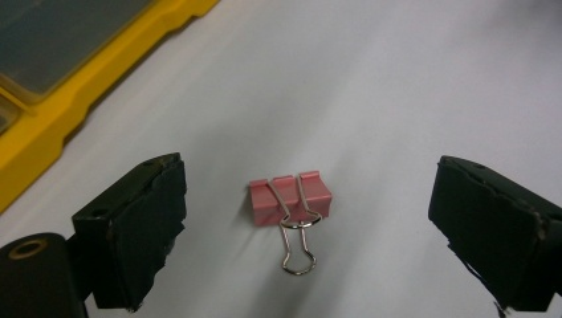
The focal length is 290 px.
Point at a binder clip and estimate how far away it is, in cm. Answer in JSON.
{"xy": [292, 200], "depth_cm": 15.1}
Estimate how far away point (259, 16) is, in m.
0.228
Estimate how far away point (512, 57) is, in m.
0.218
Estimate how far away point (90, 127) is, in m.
0.185
